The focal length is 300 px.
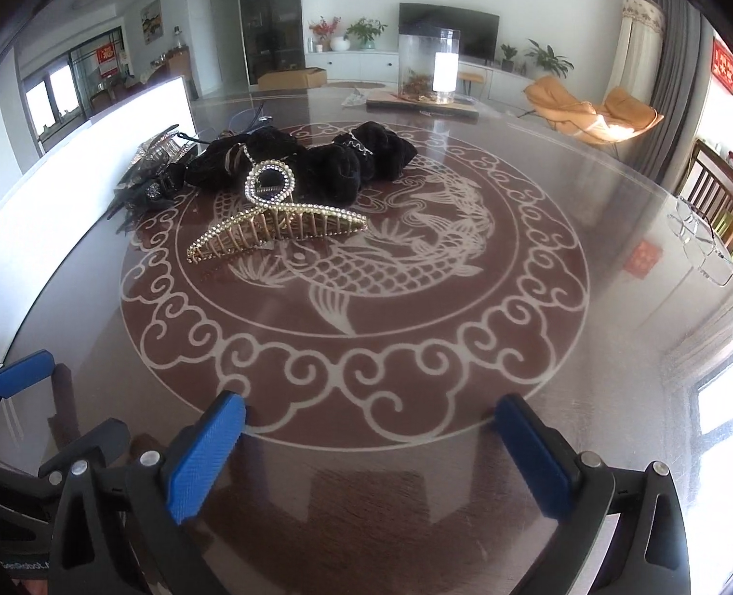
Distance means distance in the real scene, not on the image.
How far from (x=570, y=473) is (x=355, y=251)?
0.147 metres

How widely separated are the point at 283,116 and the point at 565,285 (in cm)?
38.3

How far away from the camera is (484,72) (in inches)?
69.40

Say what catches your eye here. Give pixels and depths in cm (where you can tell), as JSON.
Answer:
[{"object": "sorting box", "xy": [74, 171]}, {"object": "glass jar", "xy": [429, 65]}, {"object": "black flower clip", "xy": [152, 186], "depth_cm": 19.6}]

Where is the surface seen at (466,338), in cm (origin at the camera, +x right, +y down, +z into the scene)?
(4.7, 1.9, 13.2)

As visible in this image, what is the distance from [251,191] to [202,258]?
0.051 m

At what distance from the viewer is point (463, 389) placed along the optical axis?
0.117 m

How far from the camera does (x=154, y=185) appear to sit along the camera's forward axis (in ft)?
0.650

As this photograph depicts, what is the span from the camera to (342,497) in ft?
0.296

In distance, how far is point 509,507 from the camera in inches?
3.30

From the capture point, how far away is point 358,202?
7.79 inches

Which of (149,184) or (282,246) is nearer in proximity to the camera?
(282,246)

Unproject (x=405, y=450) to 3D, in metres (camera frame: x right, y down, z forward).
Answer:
(0.015, 0.058, 0.101)

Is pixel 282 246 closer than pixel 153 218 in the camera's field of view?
Yes

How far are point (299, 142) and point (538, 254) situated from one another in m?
0.244

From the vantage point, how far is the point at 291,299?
14.6 centimetres

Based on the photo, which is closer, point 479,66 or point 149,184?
point 149,184

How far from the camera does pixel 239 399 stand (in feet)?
0.337
